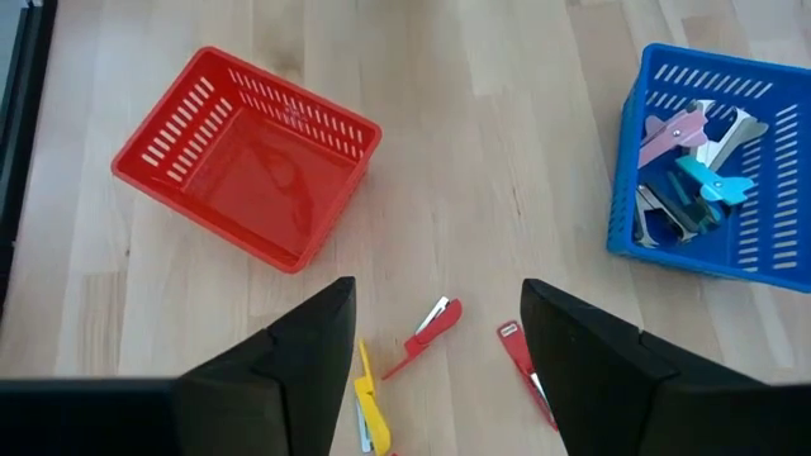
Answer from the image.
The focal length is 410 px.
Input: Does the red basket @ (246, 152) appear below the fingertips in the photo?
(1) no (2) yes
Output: 1
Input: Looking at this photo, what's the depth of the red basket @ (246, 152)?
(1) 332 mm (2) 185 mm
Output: 1
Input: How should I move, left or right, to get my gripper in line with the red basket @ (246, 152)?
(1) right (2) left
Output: 2
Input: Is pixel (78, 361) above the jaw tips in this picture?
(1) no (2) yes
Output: 1
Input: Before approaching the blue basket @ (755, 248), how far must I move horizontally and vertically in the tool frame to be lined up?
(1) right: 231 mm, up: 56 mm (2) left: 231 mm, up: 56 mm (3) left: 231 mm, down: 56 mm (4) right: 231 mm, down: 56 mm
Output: 4
